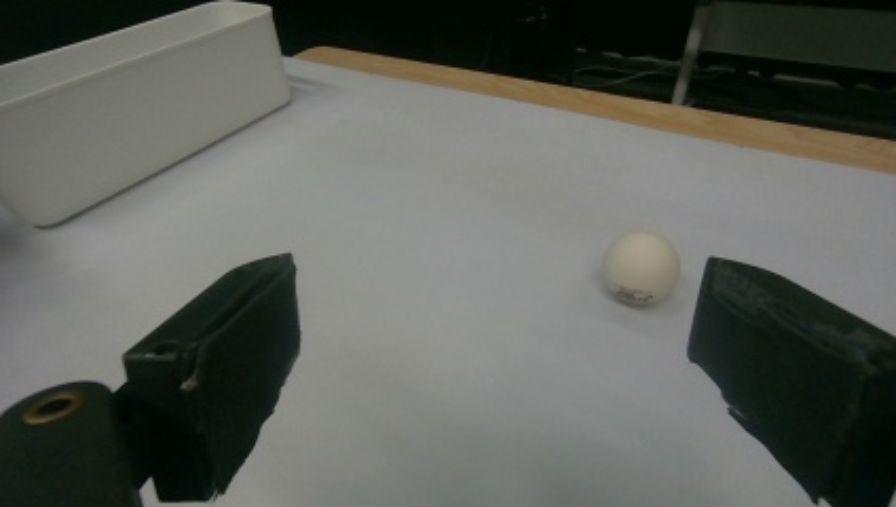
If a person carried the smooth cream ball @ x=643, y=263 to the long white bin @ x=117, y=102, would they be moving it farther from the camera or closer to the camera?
farther

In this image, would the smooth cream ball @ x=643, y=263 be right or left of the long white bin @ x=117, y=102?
right

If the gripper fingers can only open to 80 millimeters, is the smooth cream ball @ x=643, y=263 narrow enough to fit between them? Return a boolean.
True

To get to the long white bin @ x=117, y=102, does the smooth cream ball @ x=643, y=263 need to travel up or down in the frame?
up

